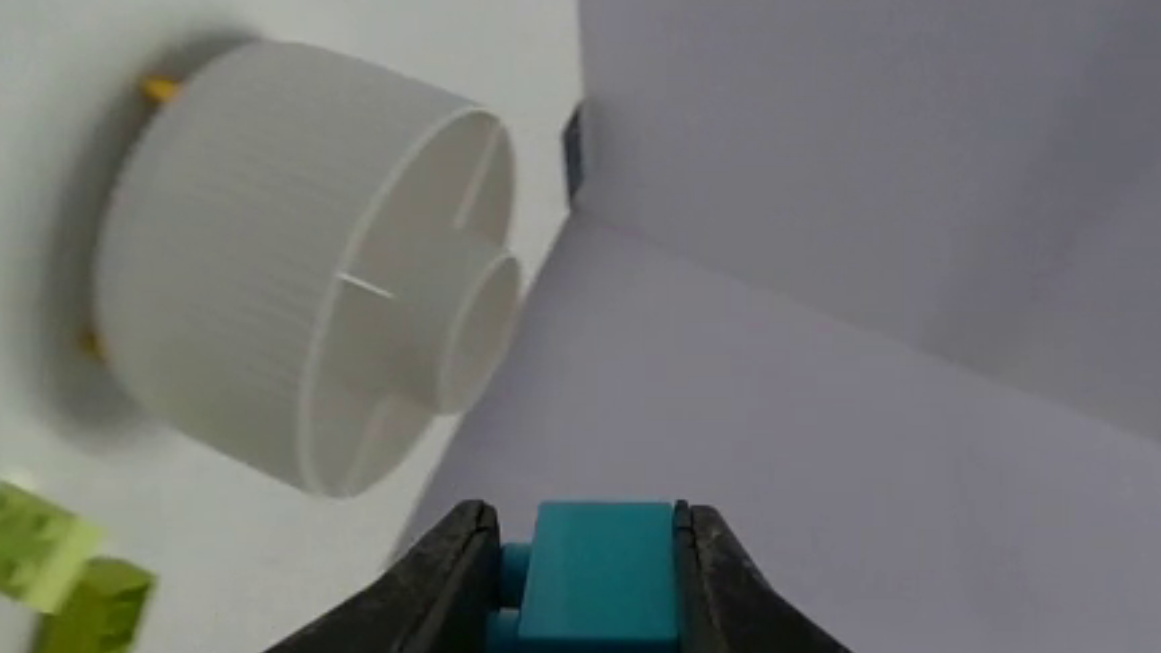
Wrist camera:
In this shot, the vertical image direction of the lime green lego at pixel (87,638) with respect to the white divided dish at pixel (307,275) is down.
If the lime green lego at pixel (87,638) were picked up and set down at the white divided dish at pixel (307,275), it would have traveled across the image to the right.
